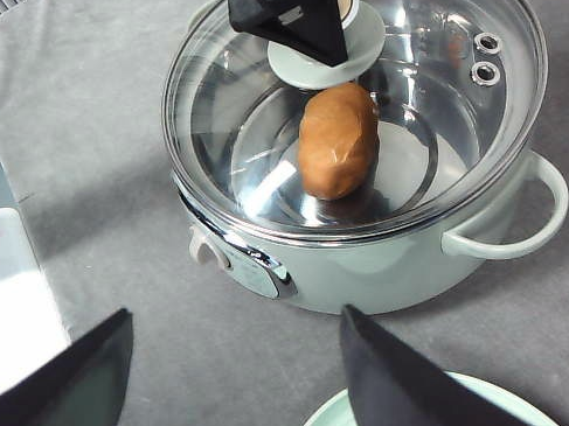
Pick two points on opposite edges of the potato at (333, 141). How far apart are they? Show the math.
Real size ≈ 5.6 cm
Opposite edges: (299, 141), (377, 141)
Apparent size = 377 - 299 = 78 px
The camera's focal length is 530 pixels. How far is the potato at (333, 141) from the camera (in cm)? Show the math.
Distance = focal length * real size / apparent size = 530 * 5.6 / 78 = 38.1 cm
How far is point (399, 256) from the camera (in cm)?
30.0
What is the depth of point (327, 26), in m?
0.292
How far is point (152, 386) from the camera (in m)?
0.417
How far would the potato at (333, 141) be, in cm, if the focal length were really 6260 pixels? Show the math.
Distance = focal length * real size / apparent size = 6260 * 5.6 / 78 = 449.4 cm
